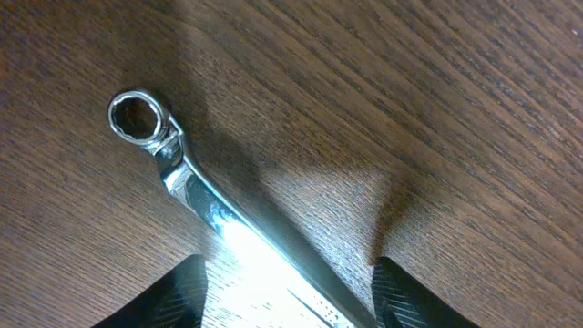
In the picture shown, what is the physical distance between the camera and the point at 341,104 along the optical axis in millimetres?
88

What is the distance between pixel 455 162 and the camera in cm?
9.3

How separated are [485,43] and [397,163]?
0.135ft

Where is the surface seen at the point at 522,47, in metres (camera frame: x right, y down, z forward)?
(0.066, -0.032, 0.082)

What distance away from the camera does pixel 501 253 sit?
10.2cm

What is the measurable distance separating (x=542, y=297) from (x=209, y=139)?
0.13 metres

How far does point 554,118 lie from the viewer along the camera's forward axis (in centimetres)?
8.8

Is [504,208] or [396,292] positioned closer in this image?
[396,292]

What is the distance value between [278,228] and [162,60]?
63 millimetres

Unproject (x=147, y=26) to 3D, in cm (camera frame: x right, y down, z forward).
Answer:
(-4.0, -3.8, 8.2)

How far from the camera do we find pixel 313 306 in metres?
0.10

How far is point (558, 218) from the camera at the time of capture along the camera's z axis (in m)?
0.10

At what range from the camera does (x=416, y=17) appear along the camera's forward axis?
0.264ft

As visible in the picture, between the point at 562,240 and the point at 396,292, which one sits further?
the point at 562,240

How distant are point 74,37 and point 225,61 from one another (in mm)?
44

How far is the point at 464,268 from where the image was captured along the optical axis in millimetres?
105

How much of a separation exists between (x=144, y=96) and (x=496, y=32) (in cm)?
10.0

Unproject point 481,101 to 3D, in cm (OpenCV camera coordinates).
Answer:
(5.7, -1.8, 8.7)

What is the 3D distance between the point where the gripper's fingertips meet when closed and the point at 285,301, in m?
0.02

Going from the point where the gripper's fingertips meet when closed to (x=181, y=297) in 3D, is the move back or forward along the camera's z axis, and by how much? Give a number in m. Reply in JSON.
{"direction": "back", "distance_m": 0.020}

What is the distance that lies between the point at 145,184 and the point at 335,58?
0.07 m

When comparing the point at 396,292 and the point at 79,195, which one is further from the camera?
the point at 79,195

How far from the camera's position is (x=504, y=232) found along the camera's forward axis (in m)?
0.10

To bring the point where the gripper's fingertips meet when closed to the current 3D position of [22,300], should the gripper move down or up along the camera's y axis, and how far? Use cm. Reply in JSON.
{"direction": "down", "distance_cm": 1.8}

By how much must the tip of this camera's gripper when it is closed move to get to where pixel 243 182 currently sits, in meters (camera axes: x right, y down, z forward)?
(-0.014, -0.028, 0.001)
